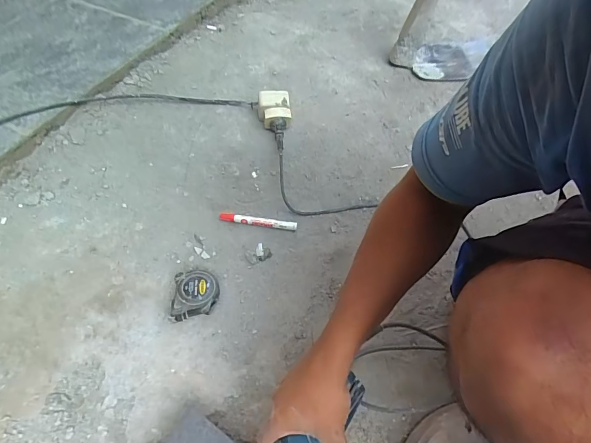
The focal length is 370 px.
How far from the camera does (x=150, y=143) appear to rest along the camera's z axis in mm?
793

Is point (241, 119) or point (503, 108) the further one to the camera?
point (241, 119)

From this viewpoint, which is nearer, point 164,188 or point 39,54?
point 164,188

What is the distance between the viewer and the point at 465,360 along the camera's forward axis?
240 mm

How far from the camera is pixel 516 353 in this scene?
0.661 ft

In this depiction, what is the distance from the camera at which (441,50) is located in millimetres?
1030

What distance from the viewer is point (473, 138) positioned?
0.966 ft

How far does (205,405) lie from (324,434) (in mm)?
226

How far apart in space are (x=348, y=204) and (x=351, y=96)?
0.311 m

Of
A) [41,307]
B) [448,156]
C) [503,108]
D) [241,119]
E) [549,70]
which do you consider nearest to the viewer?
[549,70]

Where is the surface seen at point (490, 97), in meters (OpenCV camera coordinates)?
(0.140, -0.089, 0.268)

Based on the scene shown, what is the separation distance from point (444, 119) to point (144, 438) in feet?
1.775

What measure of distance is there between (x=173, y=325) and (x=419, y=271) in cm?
39.4

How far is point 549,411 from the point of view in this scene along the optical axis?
193 millimetres

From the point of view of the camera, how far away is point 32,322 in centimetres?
58.4

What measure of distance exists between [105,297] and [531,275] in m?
0.605

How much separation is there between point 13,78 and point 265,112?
2.000ft

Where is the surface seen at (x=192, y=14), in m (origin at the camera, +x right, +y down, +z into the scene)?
(-0.292, -0.587, 1.056)

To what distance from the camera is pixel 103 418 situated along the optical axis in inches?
20.29

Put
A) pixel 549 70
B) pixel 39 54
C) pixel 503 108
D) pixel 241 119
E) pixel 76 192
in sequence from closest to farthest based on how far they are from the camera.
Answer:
pixel 549 70 → pixel 503 108 → pixel 76 192 → pixel 241 119 → pixel 39 54

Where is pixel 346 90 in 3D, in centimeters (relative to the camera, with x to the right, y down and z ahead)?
(12.7, -32.2, 91.8)

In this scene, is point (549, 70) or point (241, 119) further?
point (241, 119)

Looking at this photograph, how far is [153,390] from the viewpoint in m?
0.539
